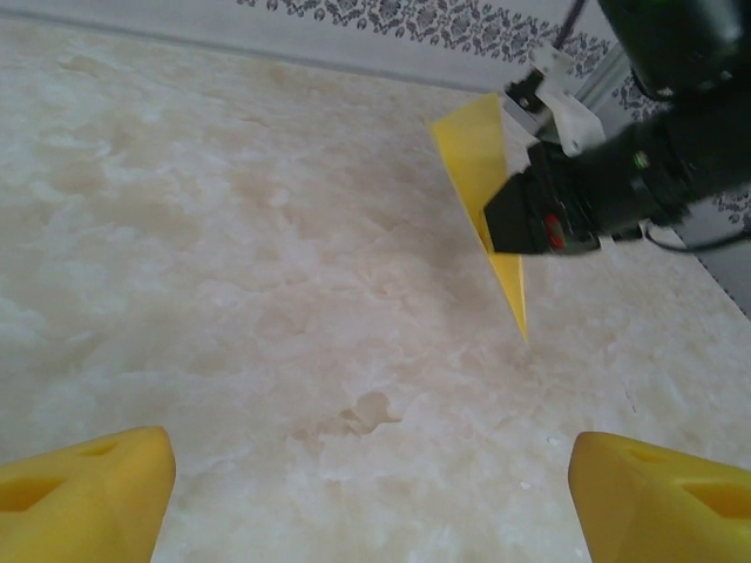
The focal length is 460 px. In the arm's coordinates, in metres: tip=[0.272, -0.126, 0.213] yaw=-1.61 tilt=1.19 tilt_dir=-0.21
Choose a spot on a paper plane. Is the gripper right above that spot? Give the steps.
Paper plane: pixel (472, 146)
Where the gripper would land: below the picture
Gap right in the picture ≈ 0.115 m
Gap up in the picture ≈ 0.279 m
Picture right, in the arm's axes = (cos(yaw), sin(yaw)) = (cos(-1.61), sin(-1.61)) = (-0.039, -0.999)
Picture up, in the arm's axes = (-sin(yaw), cos(yaw)) = (0.999, -0.039)
Move = gap right * picture right + gap up * picture up = 0.115 * (-0.039, -0.999) + 0.279 * (0.999, -0.039) = (0.274, -0.126) m
Target = tip + move = (0.272, -0.126) + (0.274, -0.126) = (0.546, -0.252) m
Distance to move = sqrt(0.274^2 + (-0.126)^2) = 0.302 m
Lined up (within 0.02 m)? 0.302 >= 0.02, so no
